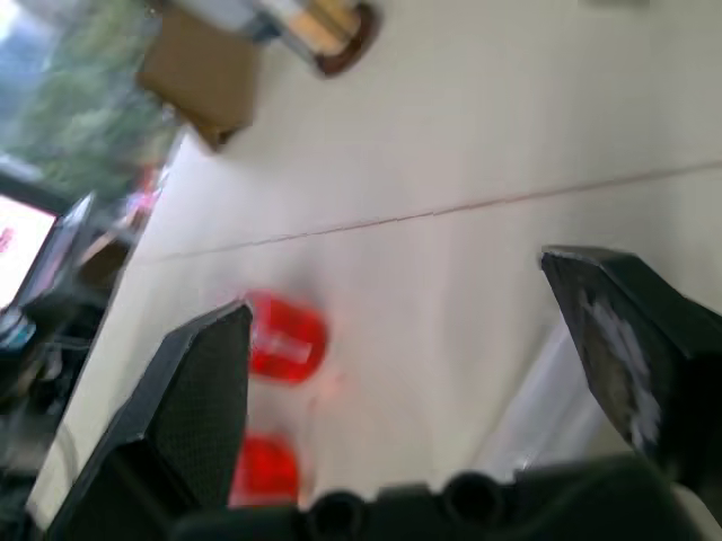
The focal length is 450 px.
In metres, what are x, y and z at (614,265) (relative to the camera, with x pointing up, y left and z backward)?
(0.001, -0.044, -0.074)

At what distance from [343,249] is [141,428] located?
0.29m

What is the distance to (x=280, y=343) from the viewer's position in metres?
0.30

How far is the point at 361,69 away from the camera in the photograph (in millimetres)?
450

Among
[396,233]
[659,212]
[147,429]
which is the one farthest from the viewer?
[396,233]

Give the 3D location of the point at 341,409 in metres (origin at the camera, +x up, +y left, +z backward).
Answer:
(-0.088, 0.008, -0.281)

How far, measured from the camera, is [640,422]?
0.07 metres

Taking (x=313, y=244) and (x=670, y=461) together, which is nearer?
(x=670, y=461)

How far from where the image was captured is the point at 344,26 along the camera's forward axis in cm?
48.3

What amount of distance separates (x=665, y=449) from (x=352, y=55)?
487 mm

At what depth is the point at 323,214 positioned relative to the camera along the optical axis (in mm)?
387

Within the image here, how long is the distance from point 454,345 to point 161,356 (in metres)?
0.20

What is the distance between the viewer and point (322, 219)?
38.5 centimetres

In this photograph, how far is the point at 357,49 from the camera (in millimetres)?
475

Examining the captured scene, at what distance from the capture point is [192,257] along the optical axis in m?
0.54

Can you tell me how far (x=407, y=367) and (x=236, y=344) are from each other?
188 millimetres

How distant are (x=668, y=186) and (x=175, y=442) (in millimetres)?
246

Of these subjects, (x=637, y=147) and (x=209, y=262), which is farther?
(x=209, y=262)

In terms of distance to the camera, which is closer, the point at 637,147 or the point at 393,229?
the point at 637,147

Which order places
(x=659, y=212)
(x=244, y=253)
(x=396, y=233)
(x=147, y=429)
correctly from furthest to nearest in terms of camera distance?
(x=244, y=253) > (x=396, y=233) > (x=659, y=212) > (x=147, y=429)

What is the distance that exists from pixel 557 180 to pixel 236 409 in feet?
0.78

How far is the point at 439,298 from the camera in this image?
27.6 centimetres

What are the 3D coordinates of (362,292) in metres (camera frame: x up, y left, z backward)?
(-0.015, -0.006, -0.315)
